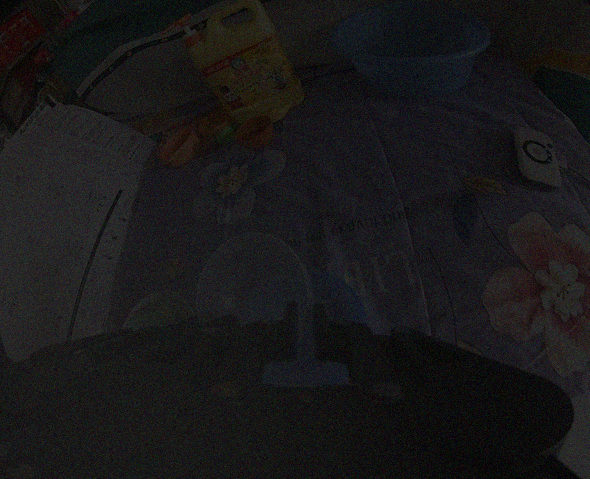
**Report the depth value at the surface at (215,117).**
The camera sees the surface at (215,117) at a depth of 0.526 meters.

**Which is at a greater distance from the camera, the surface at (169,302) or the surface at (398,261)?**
Given the surface at (169,302) and the surface at (398,261), the farther one from the lens is the surface at (169,302).

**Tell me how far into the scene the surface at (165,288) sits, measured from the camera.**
The surface at (165,288) has a depth from the camera of 0.356 meters.

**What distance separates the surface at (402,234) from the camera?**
The distance from the camera to the surface at (402,234) is 0.269 meters.

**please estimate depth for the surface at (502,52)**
From the lens, the surface at (502,52) is about 0.352 meters away.

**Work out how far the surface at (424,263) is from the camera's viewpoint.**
In camera coordinates, the surface at (424,263) has a depth of 0.246 meters.

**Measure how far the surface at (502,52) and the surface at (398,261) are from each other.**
The real-world distance between the surface at (502,52) and the surface at (398,261) is approximately 0.538 meters.

